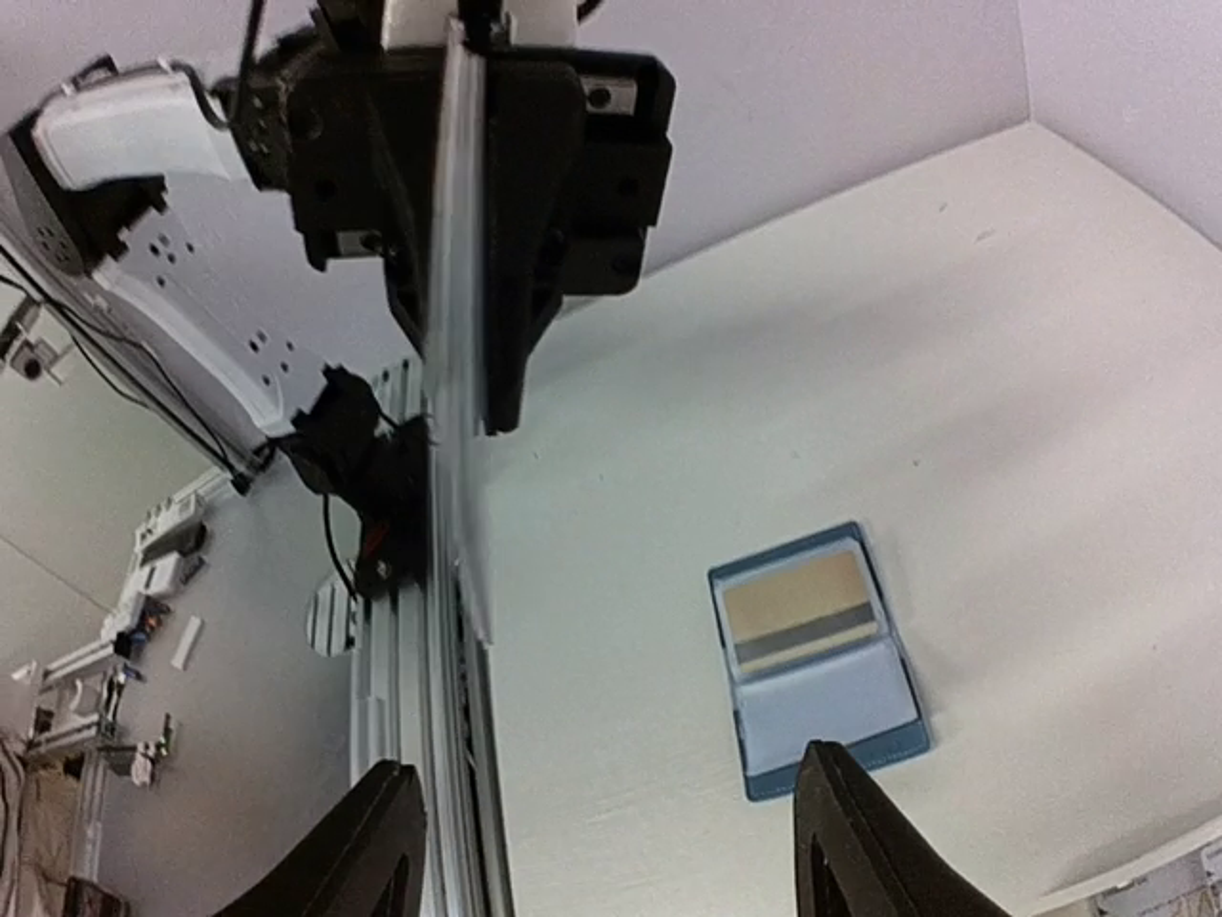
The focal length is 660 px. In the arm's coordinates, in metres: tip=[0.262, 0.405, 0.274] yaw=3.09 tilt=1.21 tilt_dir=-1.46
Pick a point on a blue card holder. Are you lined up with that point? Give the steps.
Blue card holder: pixel (816, 663)
Spot straight below the gripper: (810, 873)
Gap right in the image ≈ 0.021 m
Gap up in the image ≈ 0.117 m
Image right, in the arm's axes = (cos(yaw), sin(yaw)) = (cos(3.09), sin(3.09)) = (-0.999, 0.052)
Image up, in the arm's axes = (-sin(yaw), cos(yaw)) = (-0.052, -0.999)
Move = gap right × image right + gap up × image up = 0.021 × (-0.999, 0.052) + 0.117 × (-0.052, -0.999) = (-0.027, -0.116) m
Target = tip + move = (0.262, 0.405) + (-0.027, -0.116) = (0.235, 0.289) m
Length of the move = √((-0.027)² + (-0.116)²) = 0.119 m
Lined up (within 0.02 m)? 0.119 ≥ 0.02, so no
